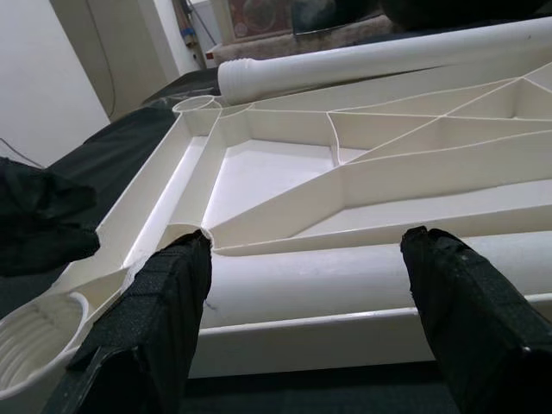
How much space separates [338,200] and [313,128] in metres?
0.12

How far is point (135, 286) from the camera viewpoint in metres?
0.07

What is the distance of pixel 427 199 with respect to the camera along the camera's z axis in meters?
0.24

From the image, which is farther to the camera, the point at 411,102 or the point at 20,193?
the point at 411,102

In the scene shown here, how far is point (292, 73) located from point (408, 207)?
22.3 cm

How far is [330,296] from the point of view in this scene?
0.474ft

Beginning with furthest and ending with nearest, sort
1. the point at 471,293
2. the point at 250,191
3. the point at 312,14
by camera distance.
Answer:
the point at 312,14
the point at 250,191
the point at 471,293

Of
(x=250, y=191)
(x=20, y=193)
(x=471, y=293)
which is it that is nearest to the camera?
(x=471, y=293)

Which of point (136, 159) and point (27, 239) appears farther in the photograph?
point (136, 159)

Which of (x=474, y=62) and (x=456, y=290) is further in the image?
(x=474, y=62)

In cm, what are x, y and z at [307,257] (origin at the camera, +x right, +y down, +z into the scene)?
(1.4, 2.3, 16.1)

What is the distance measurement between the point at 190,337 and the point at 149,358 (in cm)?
2.3

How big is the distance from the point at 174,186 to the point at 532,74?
0.34 meters

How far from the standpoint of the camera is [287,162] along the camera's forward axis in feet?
1.08

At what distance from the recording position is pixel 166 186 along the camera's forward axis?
0.34m

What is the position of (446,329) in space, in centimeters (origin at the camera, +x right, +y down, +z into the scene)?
(3.8, 2.8, 7.9)

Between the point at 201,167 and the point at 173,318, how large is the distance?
0.24 metres

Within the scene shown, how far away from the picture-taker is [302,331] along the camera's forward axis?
0.14 meters

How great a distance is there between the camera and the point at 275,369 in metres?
0.16

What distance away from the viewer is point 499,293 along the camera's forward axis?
68 mm

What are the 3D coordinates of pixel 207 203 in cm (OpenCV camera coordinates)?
(-5.8, -0.3, 29.9)

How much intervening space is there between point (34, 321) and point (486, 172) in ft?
0.90

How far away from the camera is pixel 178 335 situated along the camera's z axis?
7.5cm
